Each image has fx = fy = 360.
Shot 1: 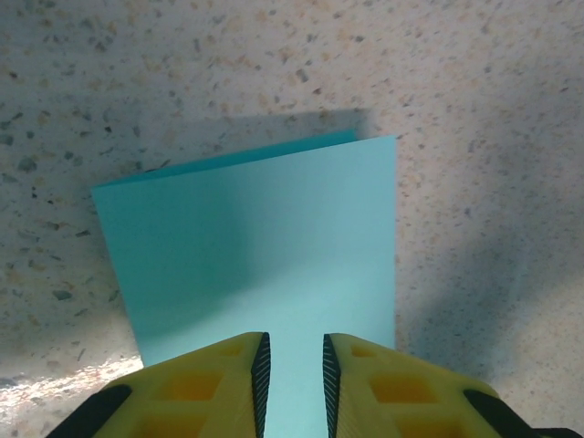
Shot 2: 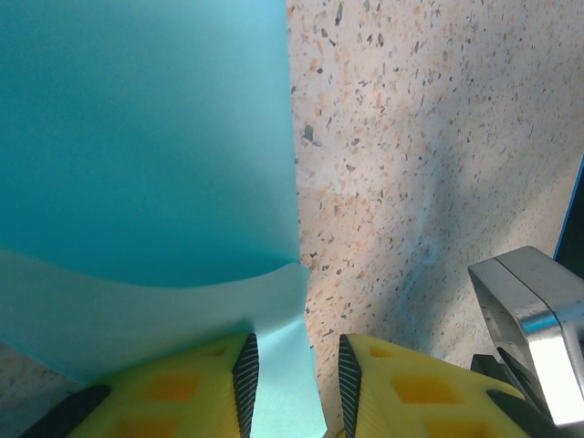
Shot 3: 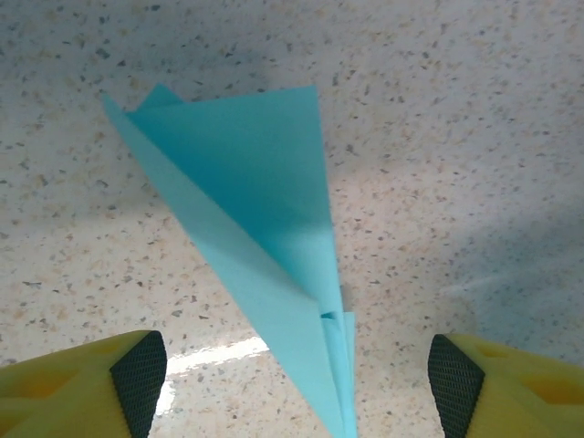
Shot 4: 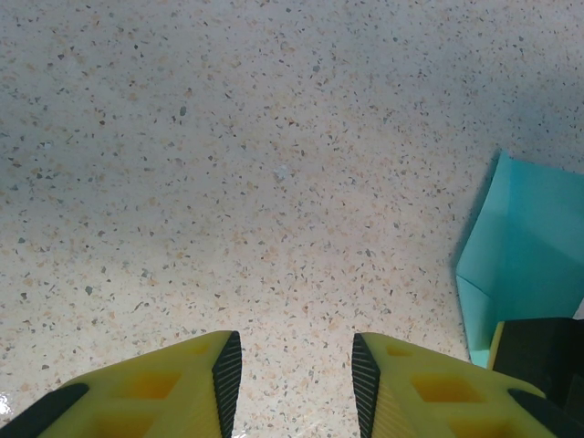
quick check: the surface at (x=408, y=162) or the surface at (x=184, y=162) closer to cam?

surface at (x=184, y=162)

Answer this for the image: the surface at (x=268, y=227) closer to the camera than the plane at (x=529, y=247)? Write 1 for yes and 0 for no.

1

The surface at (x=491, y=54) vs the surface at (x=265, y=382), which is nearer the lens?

surface at (x=265, y=382)

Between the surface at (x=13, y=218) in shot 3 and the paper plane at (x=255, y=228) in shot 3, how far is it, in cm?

9.9

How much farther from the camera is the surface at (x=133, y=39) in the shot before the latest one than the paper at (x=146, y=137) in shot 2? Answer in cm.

8.2

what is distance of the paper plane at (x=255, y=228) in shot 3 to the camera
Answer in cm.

16.2

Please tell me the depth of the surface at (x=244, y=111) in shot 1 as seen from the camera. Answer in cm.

11.2

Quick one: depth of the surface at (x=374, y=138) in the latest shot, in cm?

22.7

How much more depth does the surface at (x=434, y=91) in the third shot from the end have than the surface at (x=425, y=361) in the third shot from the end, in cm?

5.0

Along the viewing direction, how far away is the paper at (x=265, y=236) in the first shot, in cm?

12.2

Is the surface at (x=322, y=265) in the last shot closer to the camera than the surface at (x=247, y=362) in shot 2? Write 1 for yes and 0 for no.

0

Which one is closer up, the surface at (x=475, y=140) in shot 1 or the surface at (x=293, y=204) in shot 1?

surface at (x=293, y=204) in shot 1

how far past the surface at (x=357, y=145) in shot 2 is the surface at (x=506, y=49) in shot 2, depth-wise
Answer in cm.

5.3

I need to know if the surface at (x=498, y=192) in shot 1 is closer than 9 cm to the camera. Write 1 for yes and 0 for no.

0

